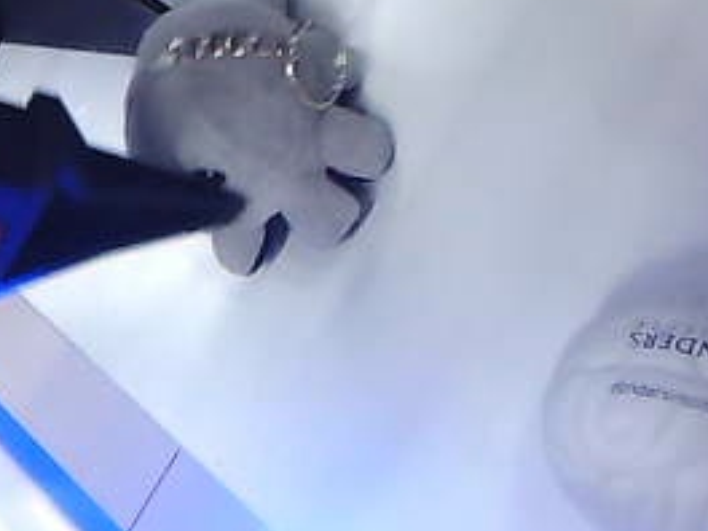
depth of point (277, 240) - 37.6 cm
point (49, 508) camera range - 41.1 cm
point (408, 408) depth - 34.8 cm
